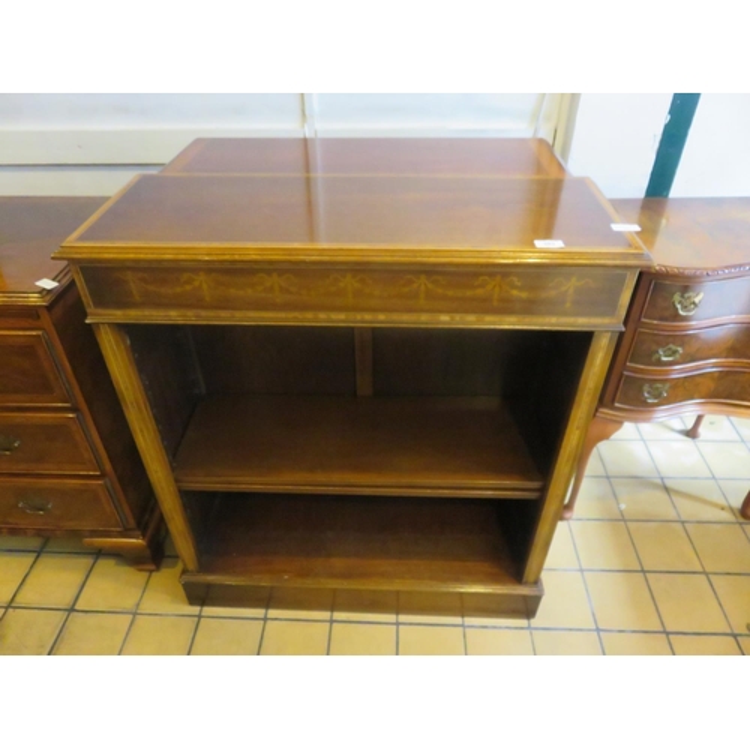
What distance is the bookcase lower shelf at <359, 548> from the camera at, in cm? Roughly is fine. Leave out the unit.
145
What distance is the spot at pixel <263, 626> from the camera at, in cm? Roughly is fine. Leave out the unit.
145
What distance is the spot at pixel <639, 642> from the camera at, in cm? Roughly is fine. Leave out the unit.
141
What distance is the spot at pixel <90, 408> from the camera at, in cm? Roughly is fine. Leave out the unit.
124
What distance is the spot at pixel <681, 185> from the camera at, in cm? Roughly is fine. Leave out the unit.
155
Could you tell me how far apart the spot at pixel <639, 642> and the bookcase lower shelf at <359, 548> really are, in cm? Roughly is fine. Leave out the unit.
59
